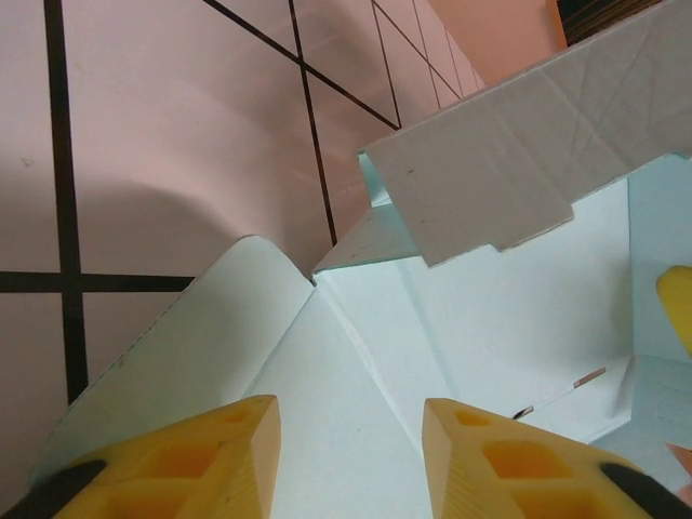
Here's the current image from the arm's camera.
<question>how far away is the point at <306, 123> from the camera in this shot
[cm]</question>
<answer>17.9 cm</answer>
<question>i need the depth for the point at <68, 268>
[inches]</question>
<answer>3.4 in</answer>
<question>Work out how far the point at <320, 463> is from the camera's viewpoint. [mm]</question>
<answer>128 mm</answer>
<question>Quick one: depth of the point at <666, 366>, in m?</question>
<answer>0.211 m</answer>
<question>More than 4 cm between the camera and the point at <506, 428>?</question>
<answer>Yep</answer>
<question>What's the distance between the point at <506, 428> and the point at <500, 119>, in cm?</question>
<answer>7.1 cm</answer>
